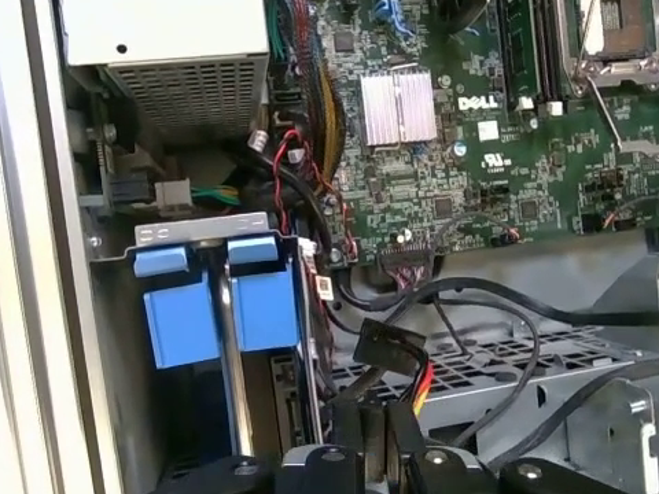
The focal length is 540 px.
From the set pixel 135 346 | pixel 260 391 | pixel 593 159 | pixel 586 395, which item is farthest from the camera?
pixel 593 159

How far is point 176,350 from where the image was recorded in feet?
0.598

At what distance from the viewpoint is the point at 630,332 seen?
29.6 cm

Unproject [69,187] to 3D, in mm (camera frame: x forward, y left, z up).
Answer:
(167, 80, 18)

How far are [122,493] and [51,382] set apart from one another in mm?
179

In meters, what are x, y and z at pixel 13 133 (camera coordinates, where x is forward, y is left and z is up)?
(0.316, 0.184, 0.066)

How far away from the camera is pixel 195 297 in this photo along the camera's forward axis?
0.184 meters

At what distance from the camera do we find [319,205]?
9.95 inches

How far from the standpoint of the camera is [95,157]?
0.639 feet

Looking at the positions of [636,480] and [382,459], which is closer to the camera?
[382,459]

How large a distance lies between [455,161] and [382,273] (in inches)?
3.31

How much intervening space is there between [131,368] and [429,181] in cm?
20.7

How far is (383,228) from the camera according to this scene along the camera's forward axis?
0.334m

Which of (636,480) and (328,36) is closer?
(636,480)

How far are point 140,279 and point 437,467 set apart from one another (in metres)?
0.124

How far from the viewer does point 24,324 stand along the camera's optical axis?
319mm

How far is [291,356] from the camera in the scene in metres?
0.194

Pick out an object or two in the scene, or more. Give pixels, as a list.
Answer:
- disk wire [389,345]
